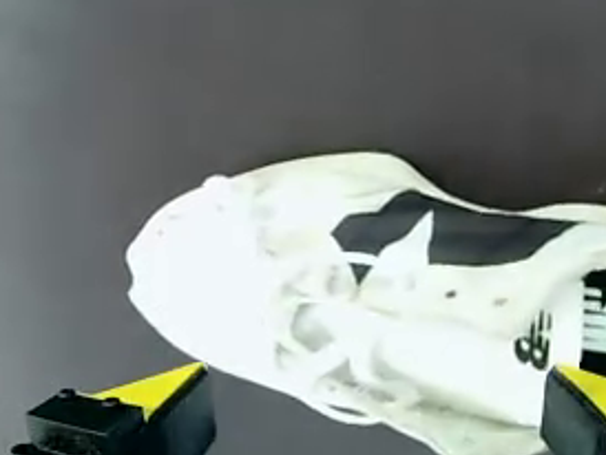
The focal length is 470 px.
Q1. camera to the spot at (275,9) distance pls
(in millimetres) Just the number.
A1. 232

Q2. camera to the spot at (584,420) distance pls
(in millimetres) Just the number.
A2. 80

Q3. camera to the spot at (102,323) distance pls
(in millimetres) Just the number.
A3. 304

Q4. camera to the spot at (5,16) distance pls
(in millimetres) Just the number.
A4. 296

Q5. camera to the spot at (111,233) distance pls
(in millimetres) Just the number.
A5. 288

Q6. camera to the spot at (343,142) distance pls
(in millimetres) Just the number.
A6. 233

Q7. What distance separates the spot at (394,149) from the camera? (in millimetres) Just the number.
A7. 227

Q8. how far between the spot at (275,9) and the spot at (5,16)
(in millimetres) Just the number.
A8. 245

